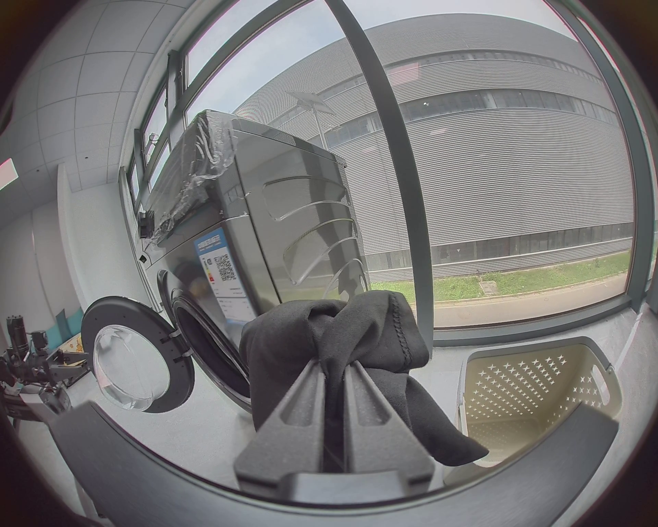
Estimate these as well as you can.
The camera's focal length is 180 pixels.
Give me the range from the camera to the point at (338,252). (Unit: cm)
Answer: Estimated at 34.1 cm.
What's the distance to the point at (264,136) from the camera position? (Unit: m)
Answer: Approximately 0.188 m.
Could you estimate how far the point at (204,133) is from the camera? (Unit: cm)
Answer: Looks like 12.4 cm.
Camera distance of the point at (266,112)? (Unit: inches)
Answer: It's about 29.0 in away.
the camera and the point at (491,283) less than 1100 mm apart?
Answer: Yes.
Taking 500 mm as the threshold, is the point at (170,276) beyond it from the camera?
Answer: No.
